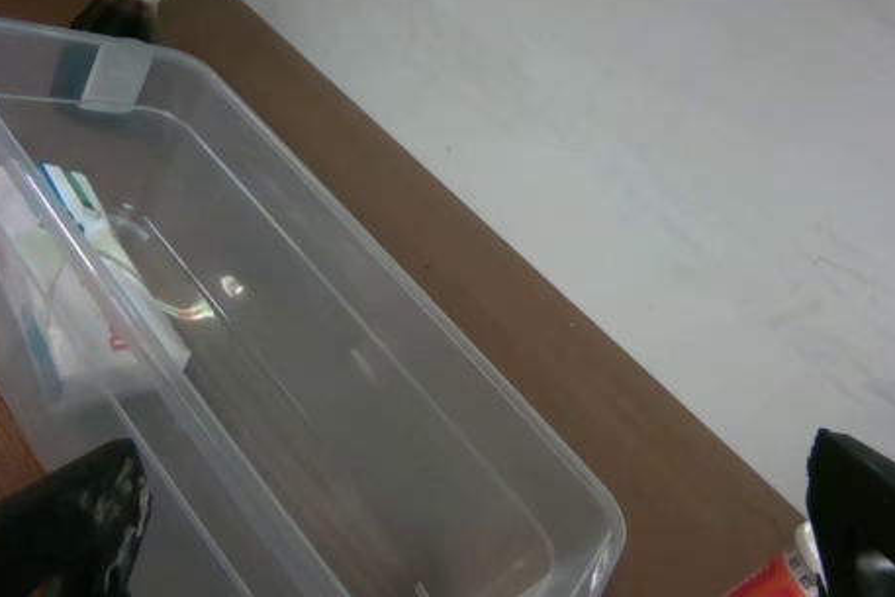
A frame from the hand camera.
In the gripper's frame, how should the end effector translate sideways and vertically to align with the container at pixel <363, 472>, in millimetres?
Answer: left by 46 / down by 164
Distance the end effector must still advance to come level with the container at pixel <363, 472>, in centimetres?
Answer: 16.7
